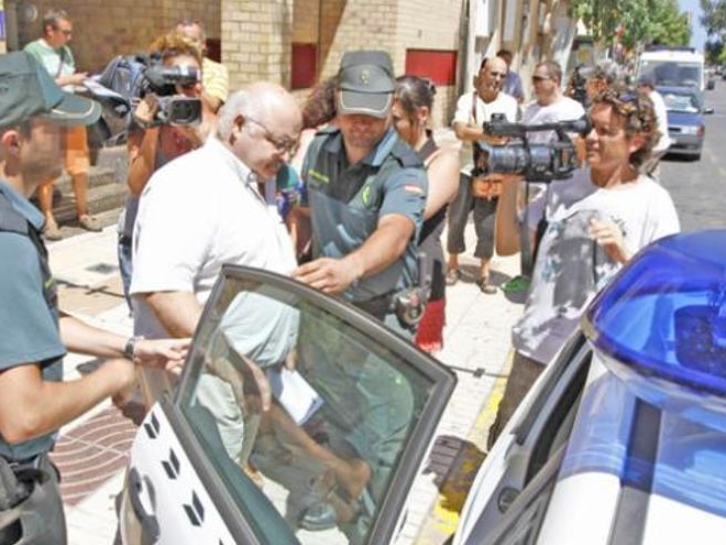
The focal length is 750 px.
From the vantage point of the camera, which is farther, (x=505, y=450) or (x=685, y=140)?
(x=685, y=140)

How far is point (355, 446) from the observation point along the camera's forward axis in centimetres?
150

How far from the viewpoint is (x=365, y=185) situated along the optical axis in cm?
282

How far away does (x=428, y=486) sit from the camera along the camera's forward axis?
3491 mm

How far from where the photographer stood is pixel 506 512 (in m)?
1.63

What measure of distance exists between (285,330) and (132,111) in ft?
8.23

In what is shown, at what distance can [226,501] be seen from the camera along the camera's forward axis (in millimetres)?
1574

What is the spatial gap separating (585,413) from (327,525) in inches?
22.6

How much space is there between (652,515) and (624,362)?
27cm

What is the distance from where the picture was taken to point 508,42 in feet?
77.3

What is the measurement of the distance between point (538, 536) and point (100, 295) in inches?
194

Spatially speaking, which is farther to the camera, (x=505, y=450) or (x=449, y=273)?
(x=449, y=273)

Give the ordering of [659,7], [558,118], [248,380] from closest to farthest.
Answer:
1. [248,380]
2. [558,118]
3. [659,7]

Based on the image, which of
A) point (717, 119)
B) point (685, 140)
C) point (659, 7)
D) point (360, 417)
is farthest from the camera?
point (659, 7)

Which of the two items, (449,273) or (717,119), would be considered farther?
(717,119)

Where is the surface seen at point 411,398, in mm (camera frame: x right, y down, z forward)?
(91, 233, 1387)

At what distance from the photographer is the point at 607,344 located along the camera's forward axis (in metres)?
1.43

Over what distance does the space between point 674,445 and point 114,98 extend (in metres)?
3.42

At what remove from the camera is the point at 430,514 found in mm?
3266

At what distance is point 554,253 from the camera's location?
2712mm

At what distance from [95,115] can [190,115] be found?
155 cm

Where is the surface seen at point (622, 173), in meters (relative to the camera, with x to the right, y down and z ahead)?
(0.94, -0.36, 2.69)

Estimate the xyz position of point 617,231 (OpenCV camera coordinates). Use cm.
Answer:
(85, -14, 250)
